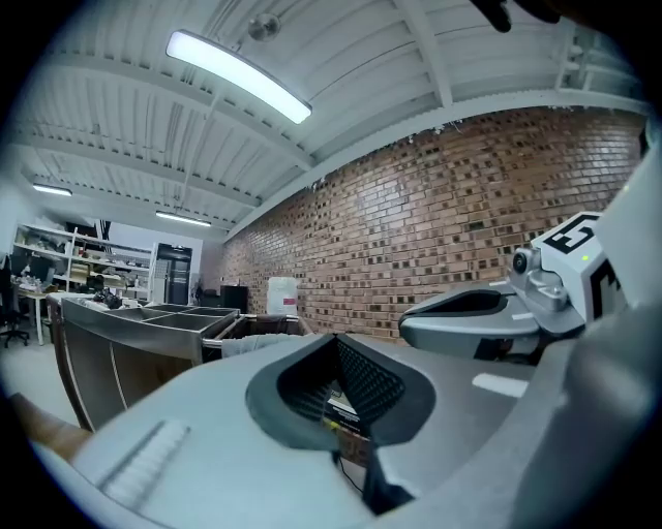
Q1. What distance separates the spot at pixel [358, 384] from the camera?
A1. 7.6 centimeters.

Q2. What distance separates the spot at pixel [341, 363] from the camera?
A2. 9.2 centimeters.

Q3. What distance separates the spot at pixel [359, 381] from the camera?
A3. 7.5 centimeters.

Q4. Find the distance between the spot at pixel [341, 363] and the spot at pixel [358, 384].
A4. 1.9 centimeters.

